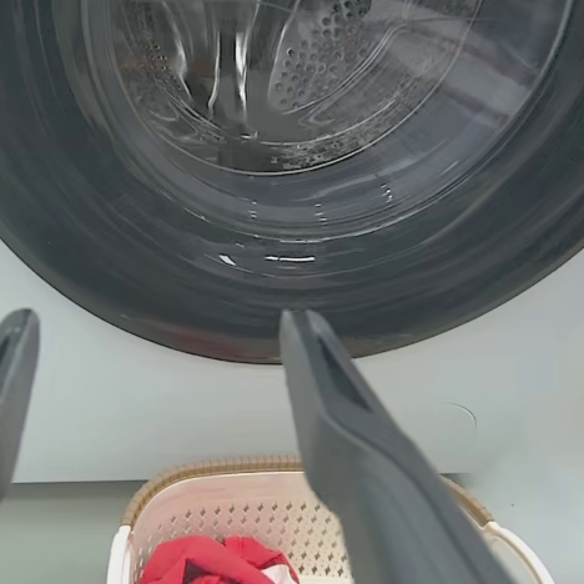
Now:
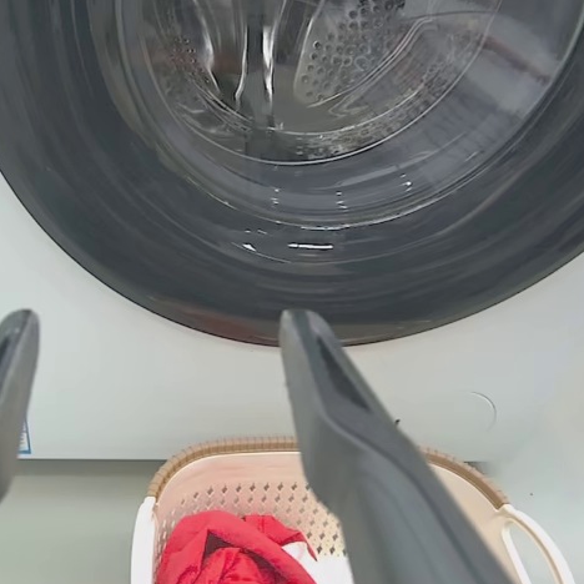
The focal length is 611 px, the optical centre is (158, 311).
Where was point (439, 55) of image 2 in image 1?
[415, 62]
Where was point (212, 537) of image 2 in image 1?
[191, 565]
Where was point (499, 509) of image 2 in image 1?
[485, 526]
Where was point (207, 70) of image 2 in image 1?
[179, 77]
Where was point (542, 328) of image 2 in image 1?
[522, 340]
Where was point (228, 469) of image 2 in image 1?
[207, 492]
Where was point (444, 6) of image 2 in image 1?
[419, 13]
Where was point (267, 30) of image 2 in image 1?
[240, 36]
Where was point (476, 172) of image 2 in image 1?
[455, 183]
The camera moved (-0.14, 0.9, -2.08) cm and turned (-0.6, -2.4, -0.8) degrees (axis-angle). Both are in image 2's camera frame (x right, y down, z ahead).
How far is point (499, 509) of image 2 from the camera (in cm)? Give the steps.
In image 1: (485, 526)
Lens distortion: small
Corrected for the turn = (485, 526) rotated by (0.6, 2.4, 0.8) degrees = (514, 529)
Parallax in y = 529 − 509 = 20 px
Pixels from centre = 529 − 311 = 218 px
Depth = (focal length × move down − pixels from centre × move ahead) ÷ parallax = (611 × 0.9 − 218 × (-2.08)) ÷ 20 = (549.9 − (-453.44)) ÷ 20 = 1003.34 ÷ 20 = 50.2 cm
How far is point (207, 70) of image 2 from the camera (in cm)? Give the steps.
In image 1: (179, 77)
Lens distortion: small
Corrected for the turn = (179, 77) rotated by (0.6, 2.4, 0.8) degrees = (208, 70)
Parallax in x = 208 − 207 = 1 px, too small to triangulate
Estimated depth ≈ 44.0 cm
